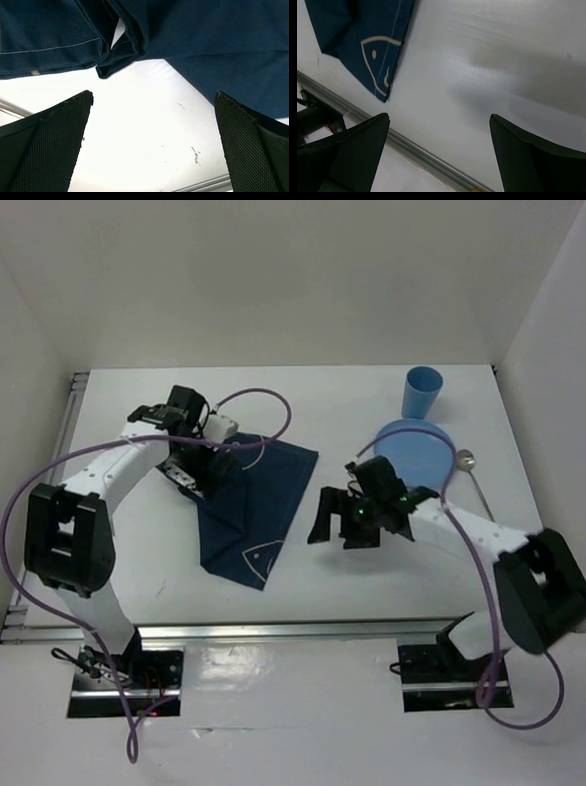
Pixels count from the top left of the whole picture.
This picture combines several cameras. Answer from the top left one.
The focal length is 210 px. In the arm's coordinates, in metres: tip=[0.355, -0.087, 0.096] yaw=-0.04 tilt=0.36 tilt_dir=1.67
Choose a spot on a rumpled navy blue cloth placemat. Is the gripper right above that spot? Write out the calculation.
Rumpled navy blue cloth placemat: pixel (203, 3)
Where the gripper would land: (158, 50)
Error right in the picture ≈ 0.040 m
Error up in the picture ≈ 0.046 m
Picture right, in the arm's axes = (cos(yaw), sin(yaw)) = (cos(-0.04), sin(-0.04)) = (0.999, -0.040)
Picture up, in the arm's axes = (-sin(yaw), cos(yaw)) = (0.040, 0.999)
Move = error right × picture right + error up × picture up = 0.040 × (0.999, -0.040) + 0.046 × (0.040, 0.999) = (0.042, 0.044) m
Target = tip + move = (0.355, -0.087) + (0.042, 0.044) = (0.397, -0.043) m
Length of the move = √(0.042² + 0.044²) = 0.061 m
Lined up (within 0.02 m)? 0.061 ≥ 0.02, so no
